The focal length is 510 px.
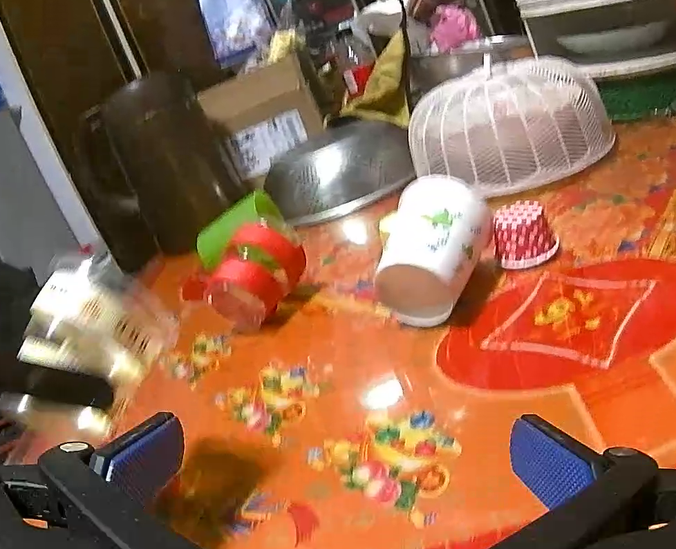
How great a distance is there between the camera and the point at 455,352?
0.966ft

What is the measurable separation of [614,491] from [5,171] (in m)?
1.905

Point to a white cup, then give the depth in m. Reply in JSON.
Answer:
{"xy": [434, 249], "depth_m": 0.302}

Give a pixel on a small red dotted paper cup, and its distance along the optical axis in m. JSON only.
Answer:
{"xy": [524, 236], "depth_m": 0.332}

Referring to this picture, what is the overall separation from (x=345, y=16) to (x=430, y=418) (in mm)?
1178

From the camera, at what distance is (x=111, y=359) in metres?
0.191

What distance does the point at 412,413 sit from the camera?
10.43 inches

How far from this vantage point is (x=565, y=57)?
1.953ft

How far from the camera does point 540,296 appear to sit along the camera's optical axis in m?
0.309

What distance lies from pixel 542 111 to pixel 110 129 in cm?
56.8

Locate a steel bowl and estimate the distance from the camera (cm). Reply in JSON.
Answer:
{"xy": [341, 173], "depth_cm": 61.0}

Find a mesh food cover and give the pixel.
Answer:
[511,124]

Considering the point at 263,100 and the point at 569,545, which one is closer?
the point at 569,545

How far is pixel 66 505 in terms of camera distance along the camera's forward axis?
0.228 ft

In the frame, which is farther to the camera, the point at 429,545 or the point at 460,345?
the point at 460,345

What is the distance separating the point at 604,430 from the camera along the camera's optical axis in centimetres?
20.2

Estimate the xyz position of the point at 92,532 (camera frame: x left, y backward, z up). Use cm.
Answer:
(3.7, -6.3, -3.8)

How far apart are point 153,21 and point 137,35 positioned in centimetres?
5.5

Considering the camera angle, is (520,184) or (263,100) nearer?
(520,184)

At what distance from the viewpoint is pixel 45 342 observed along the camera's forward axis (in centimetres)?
17.9

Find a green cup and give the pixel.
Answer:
[233,221]

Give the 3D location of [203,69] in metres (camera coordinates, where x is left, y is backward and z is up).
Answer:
(0.340, -1.203, 0.521)
